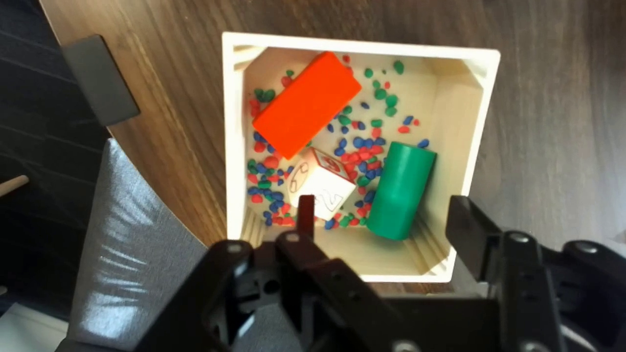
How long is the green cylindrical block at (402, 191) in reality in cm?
6.4 centimeters
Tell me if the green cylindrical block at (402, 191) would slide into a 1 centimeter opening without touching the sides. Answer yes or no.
no
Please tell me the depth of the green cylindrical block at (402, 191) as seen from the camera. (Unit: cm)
23.1 centimeters
